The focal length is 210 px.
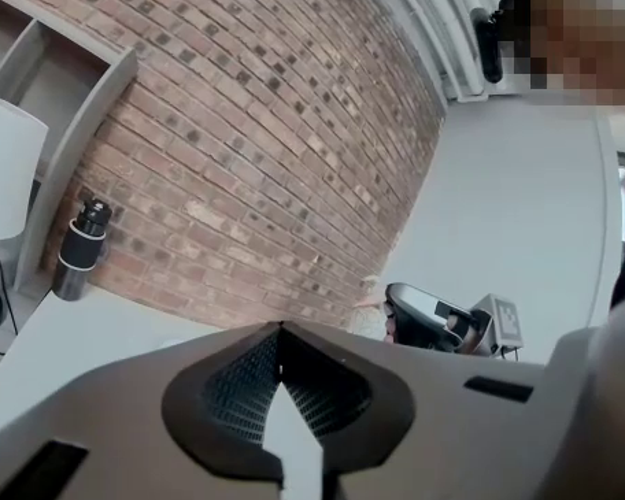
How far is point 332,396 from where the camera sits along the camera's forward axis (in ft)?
0.26

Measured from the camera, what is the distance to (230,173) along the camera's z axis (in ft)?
1.80

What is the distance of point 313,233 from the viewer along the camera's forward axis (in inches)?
32.26

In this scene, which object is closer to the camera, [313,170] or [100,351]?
[100,351]

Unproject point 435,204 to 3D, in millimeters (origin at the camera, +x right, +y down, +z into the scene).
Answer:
(761, -259, 1195)

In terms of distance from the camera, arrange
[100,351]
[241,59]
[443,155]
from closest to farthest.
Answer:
[100,351] < [241,59] < [443,155]

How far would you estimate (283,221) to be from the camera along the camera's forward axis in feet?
2.35

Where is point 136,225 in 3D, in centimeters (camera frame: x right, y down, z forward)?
(-47.1, -5.6, 43.6)

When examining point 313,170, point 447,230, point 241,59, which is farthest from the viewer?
point 447,230

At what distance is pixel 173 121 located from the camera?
403 millimetres

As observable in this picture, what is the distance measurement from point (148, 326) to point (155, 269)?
168 millimetres

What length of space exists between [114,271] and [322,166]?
77.8cm

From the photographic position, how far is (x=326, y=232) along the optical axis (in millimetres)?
863

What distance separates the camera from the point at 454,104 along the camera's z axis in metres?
1.29

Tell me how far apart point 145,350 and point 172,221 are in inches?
13.79

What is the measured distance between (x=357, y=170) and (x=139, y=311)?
95.6 centimetres

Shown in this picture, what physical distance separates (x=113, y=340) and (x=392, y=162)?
4.205ft

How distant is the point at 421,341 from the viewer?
24.2 centimetres

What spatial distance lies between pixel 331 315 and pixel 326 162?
756mm

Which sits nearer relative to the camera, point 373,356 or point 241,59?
point 373,356

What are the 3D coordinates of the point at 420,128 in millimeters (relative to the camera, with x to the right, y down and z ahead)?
(679, -714, 1089)

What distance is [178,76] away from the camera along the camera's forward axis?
362mm

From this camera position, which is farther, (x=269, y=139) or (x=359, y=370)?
(x=269, y=139)
